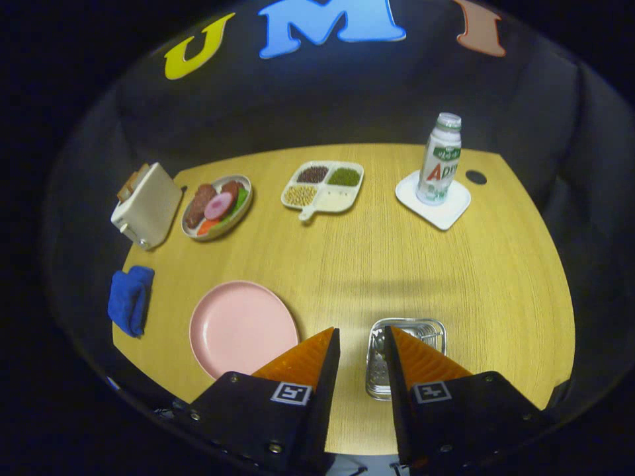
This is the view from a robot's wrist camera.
### Looking at this photo, what's the depth of the white coaster at 442,213? I need it in inches.
13.5 inches

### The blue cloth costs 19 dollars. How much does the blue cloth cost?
19 dollars

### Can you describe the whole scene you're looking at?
I see a light wooden table with a toaster, a blue cloth, a bowl of food, a divided dish, a pink plate, a metal tray and a bottle on a white coaster. The backdrop is dark, with large colourful letters along the top. My two gripper fingers, with orange pads, reach in from the bottom.

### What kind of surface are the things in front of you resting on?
They are resting on a light wood-grain tabletop.

### What is the Euclidean distance between the bottle at 440,158 and the wooden table at 359,264? I need it in inches.
9.0 inches

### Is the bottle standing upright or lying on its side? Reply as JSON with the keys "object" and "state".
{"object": "bottle", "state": "upright"}

